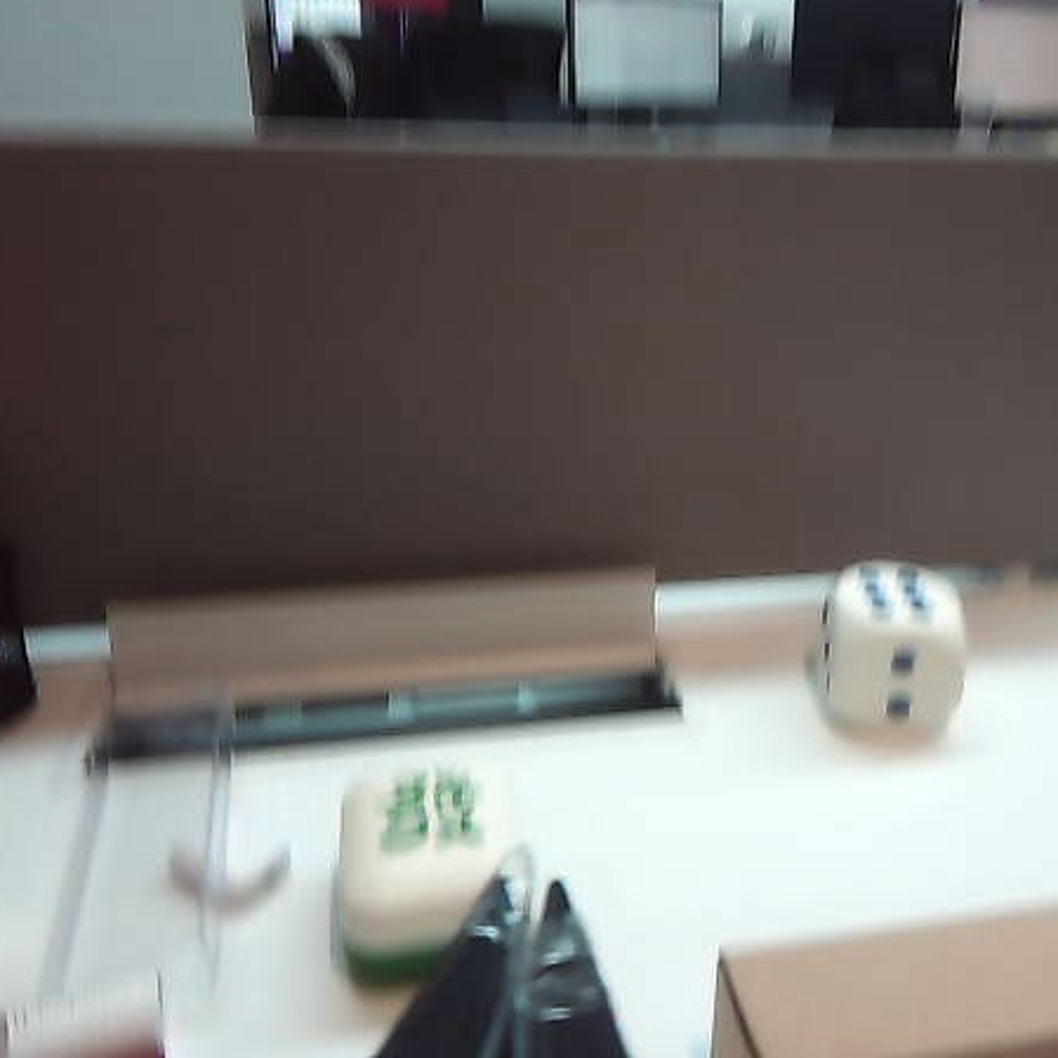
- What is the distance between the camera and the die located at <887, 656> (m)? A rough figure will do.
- ~0.67 m
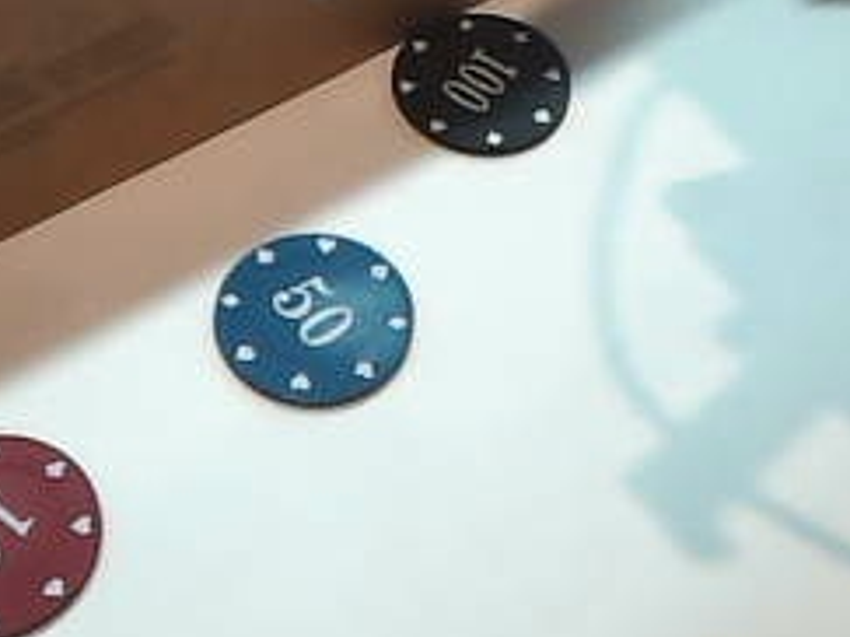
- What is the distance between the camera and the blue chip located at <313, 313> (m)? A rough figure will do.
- ~0.30 m
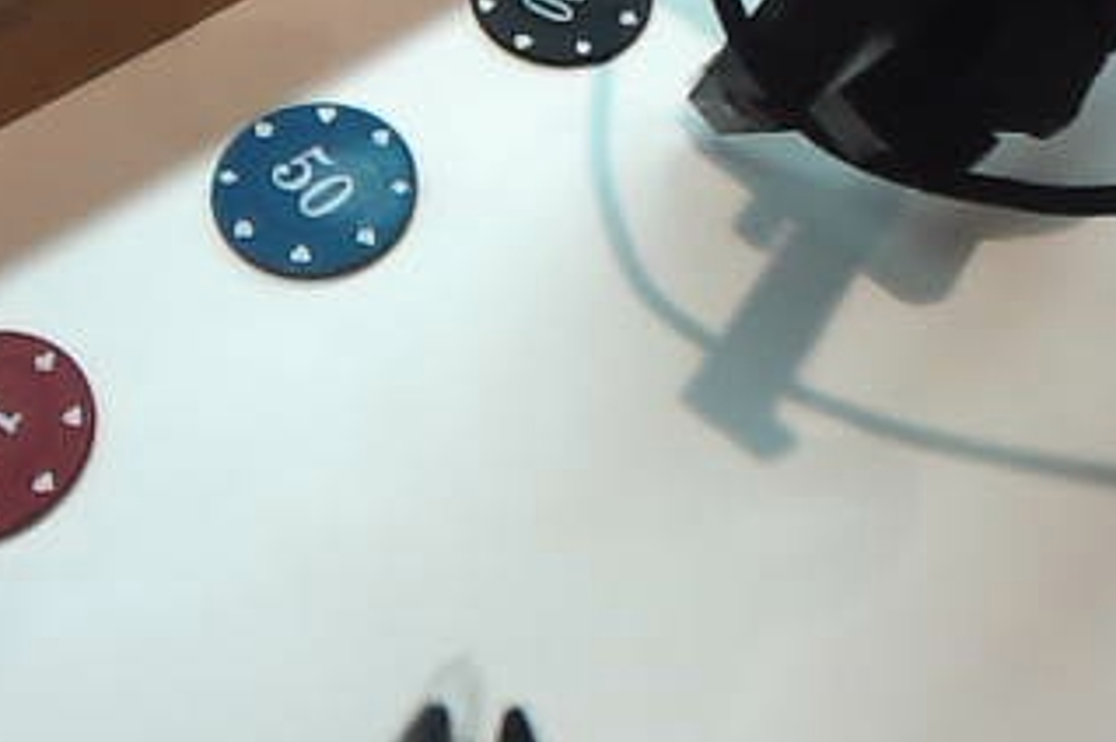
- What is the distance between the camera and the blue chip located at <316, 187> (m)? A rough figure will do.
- ~0.30 m
